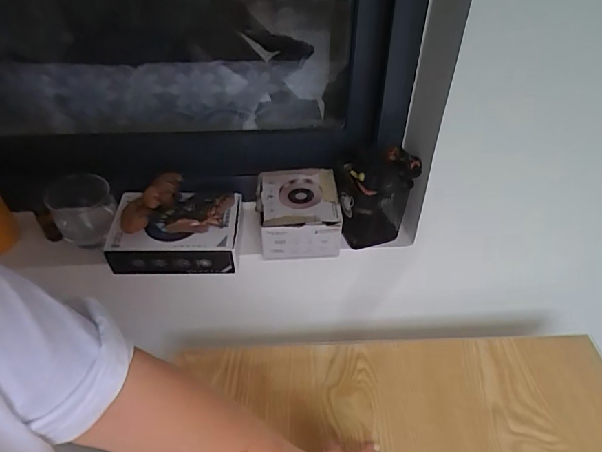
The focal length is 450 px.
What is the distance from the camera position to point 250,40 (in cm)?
130.3

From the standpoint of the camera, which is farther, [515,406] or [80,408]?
[515,406]

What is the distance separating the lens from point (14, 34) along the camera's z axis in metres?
1.48

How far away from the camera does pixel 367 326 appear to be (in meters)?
0.72

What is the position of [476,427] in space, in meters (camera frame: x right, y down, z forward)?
(0.222, 0.253, 0.562)

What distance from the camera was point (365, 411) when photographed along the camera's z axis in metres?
0.57

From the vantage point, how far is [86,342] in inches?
11.34

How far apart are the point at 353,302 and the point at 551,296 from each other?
0.36 metres

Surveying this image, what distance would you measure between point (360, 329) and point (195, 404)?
1.404 ft

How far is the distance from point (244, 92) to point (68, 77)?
0.35m

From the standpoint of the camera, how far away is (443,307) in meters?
0.71

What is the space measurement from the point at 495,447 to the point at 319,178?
39.8 centimetres

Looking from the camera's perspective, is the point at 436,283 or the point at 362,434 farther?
the point at 436,283

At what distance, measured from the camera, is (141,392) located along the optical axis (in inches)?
12.49

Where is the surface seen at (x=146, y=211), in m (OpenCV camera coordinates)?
(-0.178, -0.017, 0.535)

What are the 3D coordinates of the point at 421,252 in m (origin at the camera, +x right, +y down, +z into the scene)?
(0.169, 0.037, 0.629)

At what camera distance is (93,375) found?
287mm

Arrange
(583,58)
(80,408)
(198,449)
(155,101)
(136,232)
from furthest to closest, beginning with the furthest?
(155,101), (583,58), (136,232), (198,449), (80,408)

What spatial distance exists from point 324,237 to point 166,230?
18.7cm

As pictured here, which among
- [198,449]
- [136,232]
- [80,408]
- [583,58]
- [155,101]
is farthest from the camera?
[155,101]

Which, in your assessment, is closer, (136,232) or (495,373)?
(136,232)

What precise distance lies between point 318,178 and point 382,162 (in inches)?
3.38

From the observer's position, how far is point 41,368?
0.864 feet
